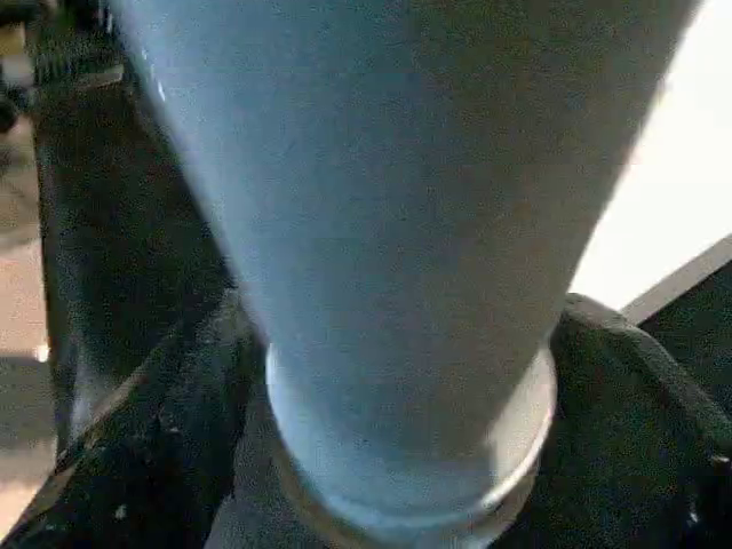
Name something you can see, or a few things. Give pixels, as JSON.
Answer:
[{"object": "leg", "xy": [389, 229]}]

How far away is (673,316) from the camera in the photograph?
0.161 m

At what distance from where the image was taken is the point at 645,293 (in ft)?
0.539
